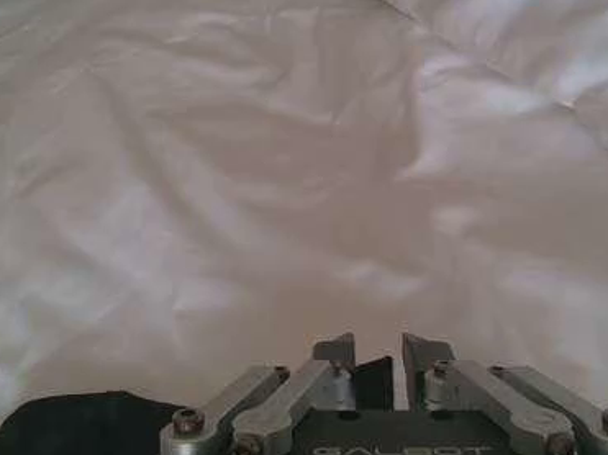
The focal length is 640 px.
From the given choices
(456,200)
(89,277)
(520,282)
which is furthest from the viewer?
(89,277)

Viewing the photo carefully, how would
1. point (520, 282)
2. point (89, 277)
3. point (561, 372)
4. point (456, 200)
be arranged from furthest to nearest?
point (89, 277) → point (456, 200) → point (520, 282) → point (561, 372)

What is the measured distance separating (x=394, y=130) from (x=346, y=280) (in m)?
0.12

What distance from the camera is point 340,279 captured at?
33.9cm

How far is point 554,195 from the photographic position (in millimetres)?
308

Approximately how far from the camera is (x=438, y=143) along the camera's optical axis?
0.37m

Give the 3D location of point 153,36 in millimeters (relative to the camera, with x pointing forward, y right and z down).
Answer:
(669, -155, -198)

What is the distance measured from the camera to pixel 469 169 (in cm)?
34.5

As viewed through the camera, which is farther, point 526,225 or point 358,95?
point 358,95

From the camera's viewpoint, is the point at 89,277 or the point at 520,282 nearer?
the point at 520,282

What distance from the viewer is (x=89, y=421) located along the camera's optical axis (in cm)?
34.4

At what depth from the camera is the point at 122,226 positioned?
0.46 m

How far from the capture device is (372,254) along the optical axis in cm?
33.9

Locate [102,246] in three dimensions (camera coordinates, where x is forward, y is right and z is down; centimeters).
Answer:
(45.5, -13.9, 1.3)

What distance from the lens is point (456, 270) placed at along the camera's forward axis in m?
0.30

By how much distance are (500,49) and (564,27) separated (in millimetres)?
52

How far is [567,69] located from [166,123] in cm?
33.3

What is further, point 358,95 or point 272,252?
point 358,95

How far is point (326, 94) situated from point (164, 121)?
0.478ft

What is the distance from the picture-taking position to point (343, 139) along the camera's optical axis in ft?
1.43

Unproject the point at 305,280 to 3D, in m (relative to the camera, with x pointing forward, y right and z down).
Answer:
(0.351, 0.001, 0.029)

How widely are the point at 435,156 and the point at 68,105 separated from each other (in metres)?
0.41

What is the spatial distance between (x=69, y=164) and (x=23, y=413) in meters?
0.25
